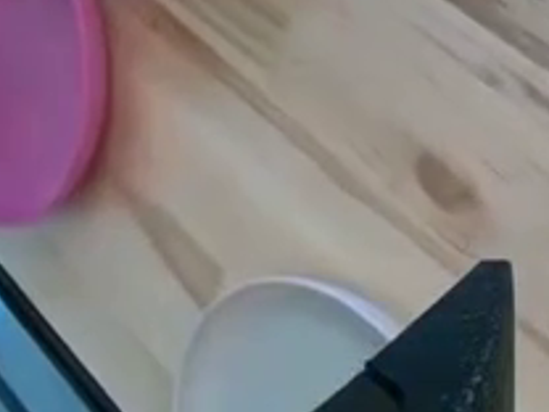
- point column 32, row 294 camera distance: 59.5 cm
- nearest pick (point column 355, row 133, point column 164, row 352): point column 355, row 133
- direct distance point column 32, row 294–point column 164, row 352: 12.9 cm
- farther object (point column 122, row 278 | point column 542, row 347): point column 122, row 278
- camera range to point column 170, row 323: 49.6 cm
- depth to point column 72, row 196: 54.2 cm
